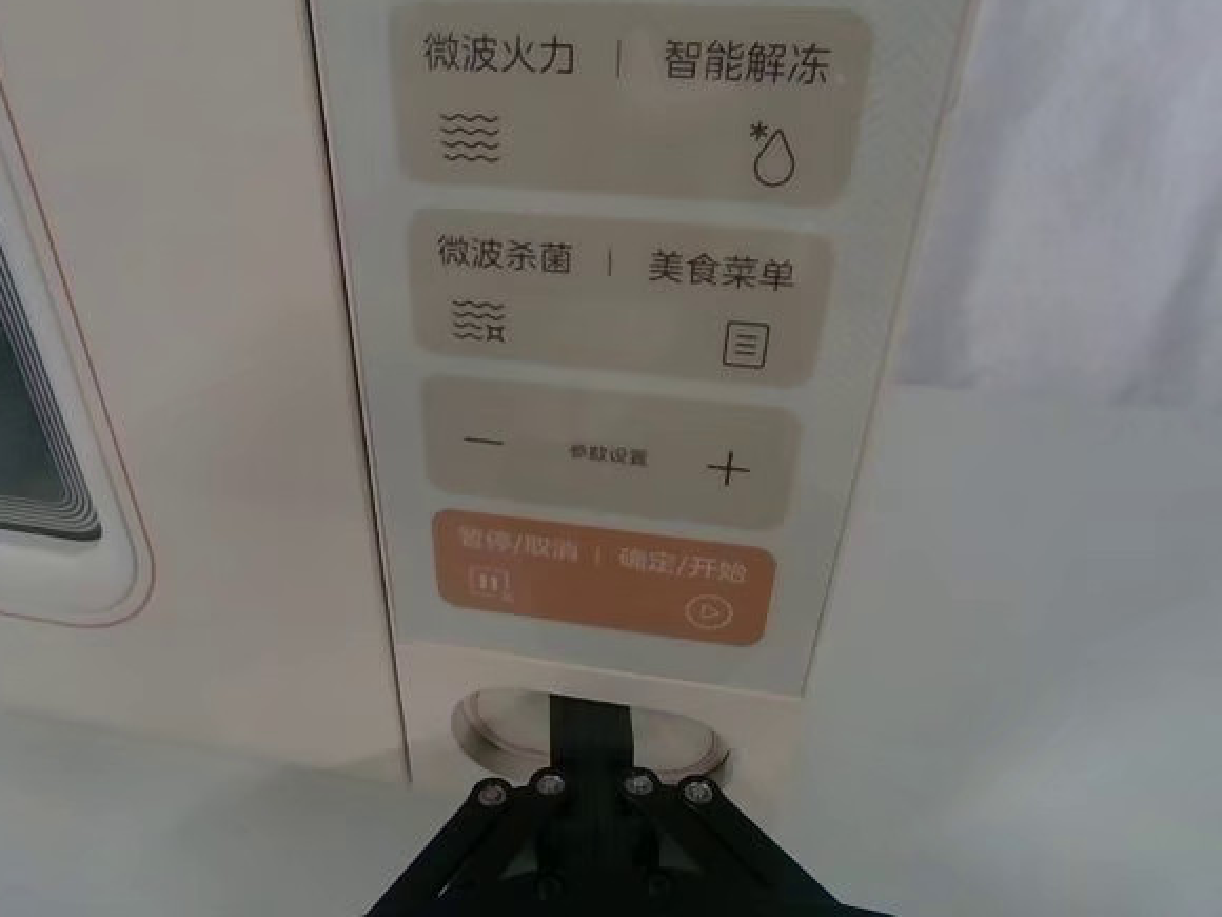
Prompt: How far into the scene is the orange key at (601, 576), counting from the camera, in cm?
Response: 14.3 cm

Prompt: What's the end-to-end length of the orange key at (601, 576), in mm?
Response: 58 mm

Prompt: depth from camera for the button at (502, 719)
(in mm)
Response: 171 mm

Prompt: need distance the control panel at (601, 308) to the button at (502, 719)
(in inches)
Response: 3.8 in

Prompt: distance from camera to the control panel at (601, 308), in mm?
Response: 117 mm

